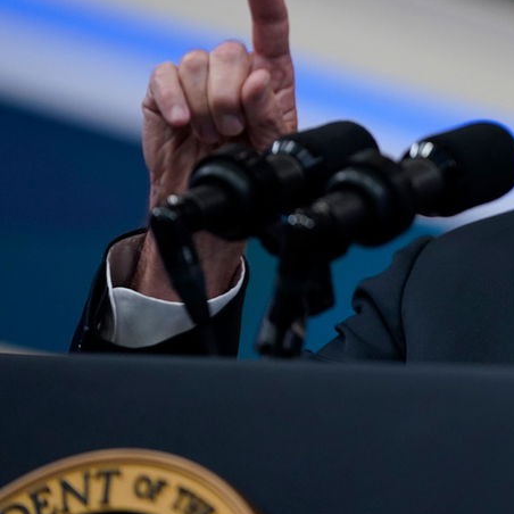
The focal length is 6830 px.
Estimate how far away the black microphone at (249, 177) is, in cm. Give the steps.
Edges: (156, 232), (333, 121)
Real size across the view ≈ 11.1 cm
Apparent size = sqrt((333 - 156)^2 + (232 - 121)^2) = 209 px
Distance = focal length * real size / apparent size = 6830 * 11.1 / 209 = 362.7 cm
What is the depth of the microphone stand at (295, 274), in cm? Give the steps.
Edges: (306, 208), (292, 359)
Real size across the view ≈ 8.0 cm
Apparent size = sqrt((306 - 292)^2 + (359 - 208)^2) = 152 px
Distance = focal length * real size / apparent size = 6830 * 8.0 / 152 = 359.5 cm
